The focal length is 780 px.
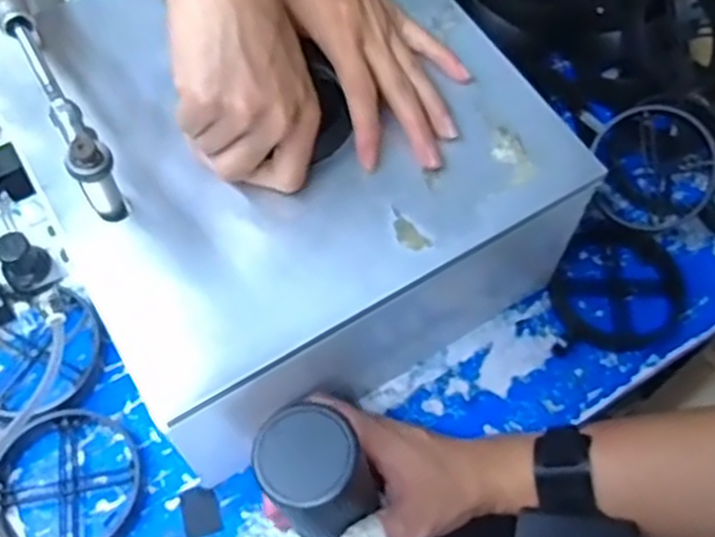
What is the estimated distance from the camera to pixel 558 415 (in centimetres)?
57.5

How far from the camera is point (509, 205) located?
0.468m

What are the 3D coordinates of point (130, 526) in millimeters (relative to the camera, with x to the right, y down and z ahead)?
(-153, 175, 536)

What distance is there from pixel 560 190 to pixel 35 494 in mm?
403

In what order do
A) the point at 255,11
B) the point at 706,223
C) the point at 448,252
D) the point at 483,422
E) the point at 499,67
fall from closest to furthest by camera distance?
1. the point at 255,11
2. the point at 448,252
3. the point at 499,67
4. the point at 483,422
5. the point at 706,223

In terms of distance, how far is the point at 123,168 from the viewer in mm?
478

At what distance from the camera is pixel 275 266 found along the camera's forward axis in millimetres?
450

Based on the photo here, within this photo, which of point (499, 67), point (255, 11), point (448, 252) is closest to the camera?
point (255, 11)

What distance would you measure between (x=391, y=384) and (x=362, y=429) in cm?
10.7

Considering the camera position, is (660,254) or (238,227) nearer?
(238,227)

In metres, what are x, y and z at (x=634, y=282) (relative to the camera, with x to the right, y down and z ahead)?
(0.222, 0.011, 0.615)

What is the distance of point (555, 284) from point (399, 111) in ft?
0.743

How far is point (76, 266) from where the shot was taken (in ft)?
1.527

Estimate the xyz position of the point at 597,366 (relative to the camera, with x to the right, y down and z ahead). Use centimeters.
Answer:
(18.4, 7.5, 59.0)

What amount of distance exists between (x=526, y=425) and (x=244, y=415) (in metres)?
0.214

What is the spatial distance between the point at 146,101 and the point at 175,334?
0.158 metres

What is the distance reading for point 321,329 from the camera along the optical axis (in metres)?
0.441

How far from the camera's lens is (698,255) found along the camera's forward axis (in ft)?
2.078

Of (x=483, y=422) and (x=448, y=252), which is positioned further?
(x=483, y=422)

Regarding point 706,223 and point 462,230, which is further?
point 706,223

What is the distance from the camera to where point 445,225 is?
18.15 inches

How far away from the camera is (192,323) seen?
0.442 meters

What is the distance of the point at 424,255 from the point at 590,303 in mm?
218
